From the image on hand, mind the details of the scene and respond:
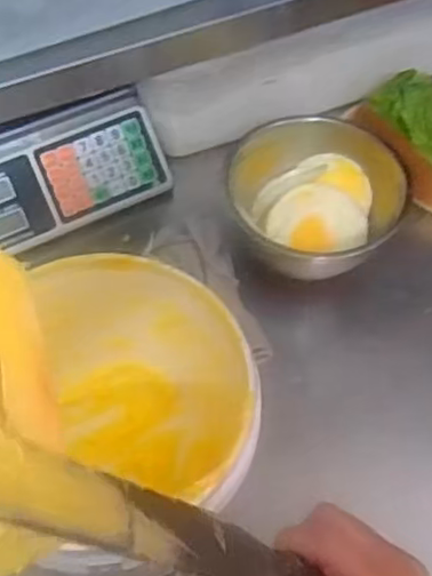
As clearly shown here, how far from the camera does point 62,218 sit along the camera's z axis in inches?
29.24

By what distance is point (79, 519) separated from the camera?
20.2cm

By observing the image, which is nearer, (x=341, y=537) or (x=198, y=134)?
(x=341, y=537)

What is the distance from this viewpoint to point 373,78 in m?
0.814

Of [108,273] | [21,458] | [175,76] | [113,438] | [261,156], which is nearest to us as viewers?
[21,458]

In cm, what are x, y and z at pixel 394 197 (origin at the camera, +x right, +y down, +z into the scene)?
(17.0, -8.6, 70.2)

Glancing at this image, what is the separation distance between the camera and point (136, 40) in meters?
0.654

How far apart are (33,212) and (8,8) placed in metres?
0.220

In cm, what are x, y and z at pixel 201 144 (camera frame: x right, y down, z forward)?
(-1.8, -15.9, 80.8)

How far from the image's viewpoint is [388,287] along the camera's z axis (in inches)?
30.69

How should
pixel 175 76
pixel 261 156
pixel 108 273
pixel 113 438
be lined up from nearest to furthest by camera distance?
pixel 108 273 → pixel 113 438 → pixel 175 76 → pixel 261 156

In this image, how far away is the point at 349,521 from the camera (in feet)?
1.183

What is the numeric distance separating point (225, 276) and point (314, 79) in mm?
258

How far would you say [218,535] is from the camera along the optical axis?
27.9 cm

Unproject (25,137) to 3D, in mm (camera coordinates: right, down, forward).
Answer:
(-193, -151, 722)

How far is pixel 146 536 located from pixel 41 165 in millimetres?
562

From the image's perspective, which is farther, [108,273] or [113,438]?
[113,438]

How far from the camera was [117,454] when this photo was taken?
0.625 meters

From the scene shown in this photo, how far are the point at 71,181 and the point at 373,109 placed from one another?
329mm

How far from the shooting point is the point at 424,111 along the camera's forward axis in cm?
76.8

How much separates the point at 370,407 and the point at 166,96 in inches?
15.69

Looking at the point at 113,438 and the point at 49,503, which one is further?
the point at 113,438

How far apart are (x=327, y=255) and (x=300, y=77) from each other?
22.2cm
